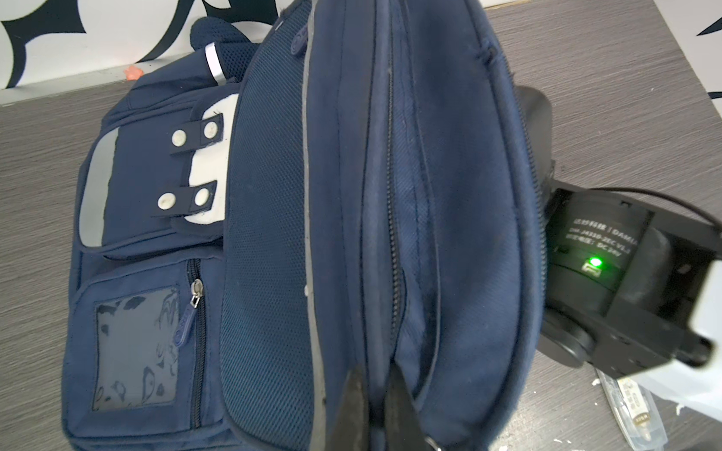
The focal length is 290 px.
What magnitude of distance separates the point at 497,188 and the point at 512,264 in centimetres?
2.3

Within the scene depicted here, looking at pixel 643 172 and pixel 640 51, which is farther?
pixel 640 51

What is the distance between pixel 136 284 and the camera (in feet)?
0.896

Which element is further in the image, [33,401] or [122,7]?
[122,7]

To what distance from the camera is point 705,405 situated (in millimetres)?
113

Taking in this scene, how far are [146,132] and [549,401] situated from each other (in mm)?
514

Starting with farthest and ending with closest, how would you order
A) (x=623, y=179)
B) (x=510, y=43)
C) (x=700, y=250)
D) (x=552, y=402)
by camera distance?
(x=510, y=43) > (x=623, y=179) > (x=552, y=402) > (x=700, y=250)

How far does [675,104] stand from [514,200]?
23.59 inches

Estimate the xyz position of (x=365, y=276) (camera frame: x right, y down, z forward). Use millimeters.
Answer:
(2, 14, 84)

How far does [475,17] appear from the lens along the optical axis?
0.102 m

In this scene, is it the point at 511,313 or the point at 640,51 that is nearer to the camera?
the point at 511,313

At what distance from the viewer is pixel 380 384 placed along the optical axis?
0.078 metres

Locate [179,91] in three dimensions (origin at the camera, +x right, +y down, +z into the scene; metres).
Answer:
(-0.193, -0.134, 0.313)

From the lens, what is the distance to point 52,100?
1.169ft

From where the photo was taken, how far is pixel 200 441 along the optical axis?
0.764ft

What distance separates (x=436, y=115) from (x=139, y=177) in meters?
0.305

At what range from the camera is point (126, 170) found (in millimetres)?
294

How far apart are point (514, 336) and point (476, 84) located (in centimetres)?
7.7

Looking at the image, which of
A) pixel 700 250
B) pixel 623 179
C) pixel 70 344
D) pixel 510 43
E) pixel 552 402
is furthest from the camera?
pixel 510 43

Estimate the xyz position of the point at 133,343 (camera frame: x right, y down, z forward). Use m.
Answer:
(-0.202, 0.098, 0.264)

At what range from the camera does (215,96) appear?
0.948 ft

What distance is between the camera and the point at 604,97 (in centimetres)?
42.7

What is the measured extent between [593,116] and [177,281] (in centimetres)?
56.9
